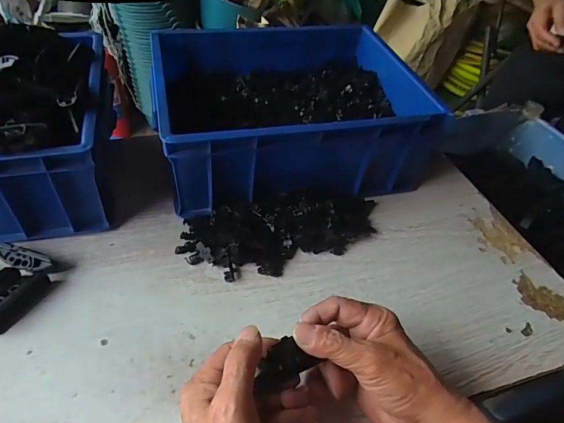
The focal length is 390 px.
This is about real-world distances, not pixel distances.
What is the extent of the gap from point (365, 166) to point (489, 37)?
4.489 feet

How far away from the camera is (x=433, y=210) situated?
0.531 m

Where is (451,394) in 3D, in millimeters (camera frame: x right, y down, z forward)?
(124, 134, 293)

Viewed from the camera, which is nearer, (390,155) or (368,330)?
(368,330)

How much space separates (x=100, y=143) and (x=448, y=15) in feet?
4.914

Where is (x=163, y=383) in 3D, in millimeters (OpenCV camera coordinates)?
(-107, 155, 347)

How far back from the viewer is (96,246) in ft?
1.430

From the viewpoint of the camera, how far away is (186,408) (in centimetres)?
27.2

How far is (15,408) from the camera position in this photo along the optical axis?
1.048ft

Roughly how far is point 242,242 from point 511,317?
0.987ft

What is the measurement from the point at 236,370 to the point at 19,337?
0.773ft

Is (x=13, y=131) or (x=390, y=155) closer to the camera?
(x=13, y=131)

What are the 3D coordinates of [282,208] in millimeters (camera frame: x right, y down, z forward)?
(1, -4, 472)

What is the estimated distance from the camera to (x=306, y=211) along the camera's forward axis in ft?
1.556

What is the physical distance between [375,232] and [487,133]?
496 mm

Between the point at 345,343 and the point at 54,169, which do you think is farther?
the point at 54,169

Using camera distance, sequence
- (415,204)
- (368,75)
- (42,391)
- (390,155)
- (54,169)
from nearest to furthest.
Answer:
(42,391)
(54,169)
(390,155)
(415,204)
(368,75)

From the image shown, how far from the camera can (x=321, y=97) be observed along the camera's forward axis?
23.24 inches

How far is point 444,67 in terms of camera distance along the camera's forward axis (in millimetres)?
1624

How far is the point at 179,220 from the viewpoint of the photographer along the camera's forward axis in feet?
1.547

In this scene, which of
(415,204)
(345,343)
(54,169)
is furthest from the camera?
(415,204)

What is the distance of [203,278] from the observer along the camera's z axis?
1.395 feet

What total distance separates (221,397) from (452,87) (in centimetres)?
178.0
